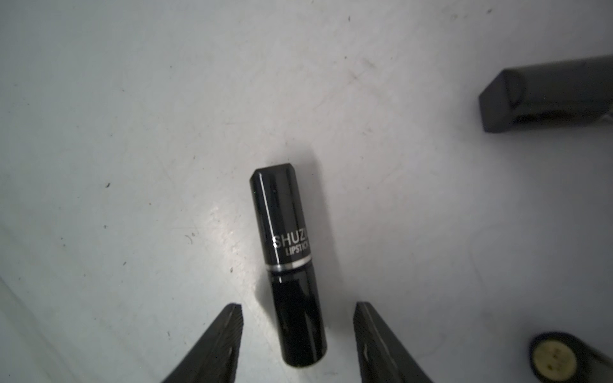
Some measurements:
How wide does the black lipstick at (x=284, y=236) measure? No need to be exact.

2 centimeters

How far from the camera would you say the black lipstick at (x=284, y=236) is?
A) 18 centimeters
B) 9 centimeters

B

